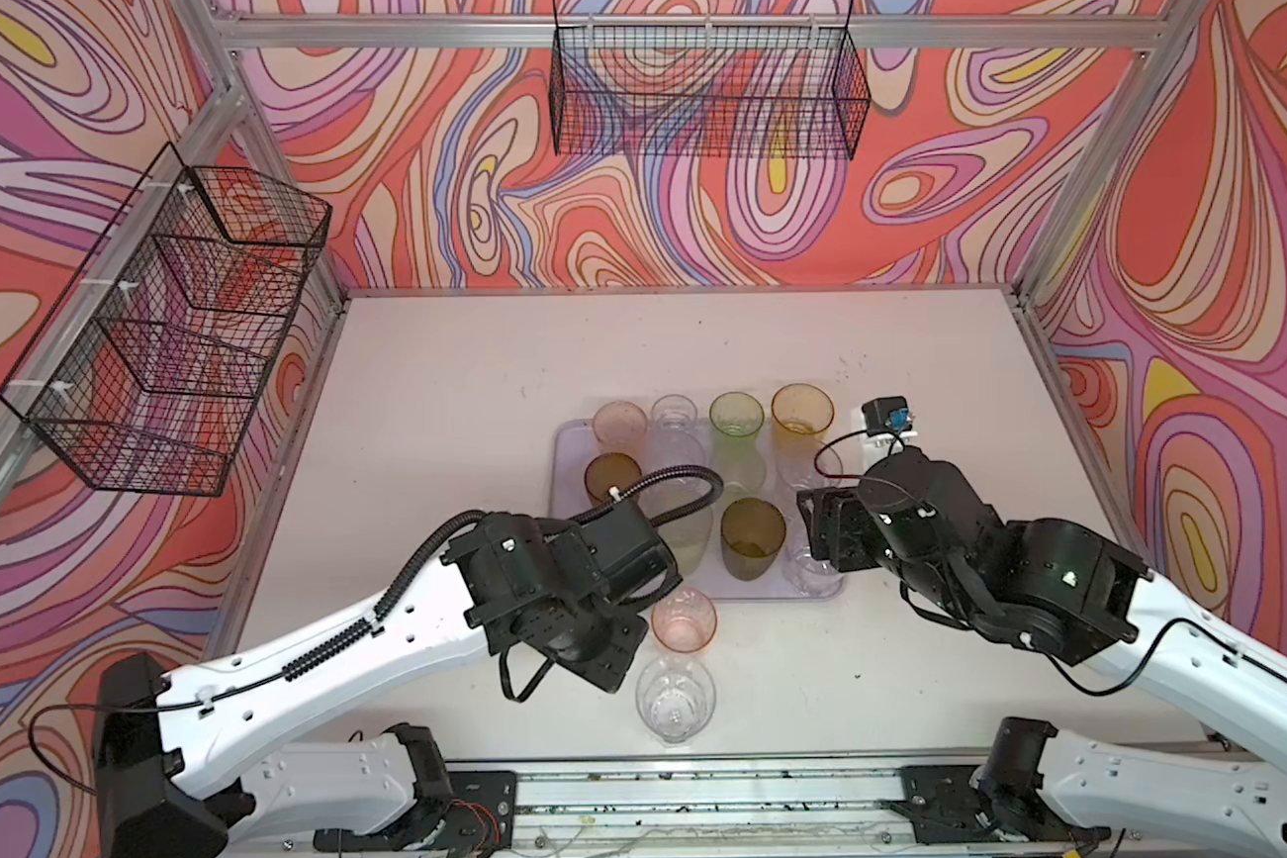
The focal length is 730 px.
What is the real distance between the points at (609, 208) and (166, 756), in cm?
91.0
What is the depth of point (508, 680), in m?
0.548
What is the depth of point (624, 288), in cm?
126.4
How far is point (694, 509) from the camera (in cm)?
63.1
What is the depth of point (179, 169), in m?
0.815
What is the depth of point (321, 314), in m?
1.250
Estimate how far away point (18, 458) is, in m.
0.610
